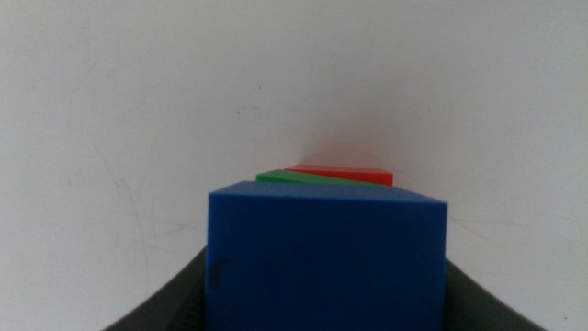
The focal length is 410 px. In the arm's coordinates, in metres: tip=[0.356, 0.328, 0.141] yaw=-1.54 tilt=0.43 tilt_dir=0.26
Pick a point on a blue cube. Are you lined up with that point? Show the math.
Blue cube: at (327, 253)
Where the gripper would land: (313, 279)
Gap right in the picture ~ 0.005 m
Gap up in the picture ~ 0.011 m
Picture right, in the arm's axes = (cos(yaw), sin(yaw)) = (cos(-1.54), sin(-1.54)) = (0.031, -1.000)
Picture up, in the arm's axes = (-sin(yaw), cos(yaw)) = (1.000, 0.031)
Move = gap right * picture right + gap up * picture up = 0.005 * (0.031, -1.000) + 0.011 * (1.000, 0.031) = (0.011, -0.005) m
Target = tip + move = (0.356, 0.328) + (0.011, -0.005) = (0.367, 0.323) m
Distance to move = sqrt(0.011**2 + (-0.005)**2) = 0.012 m
Lined up (within 0.02 m)? 0.012 < 0.02, so yes
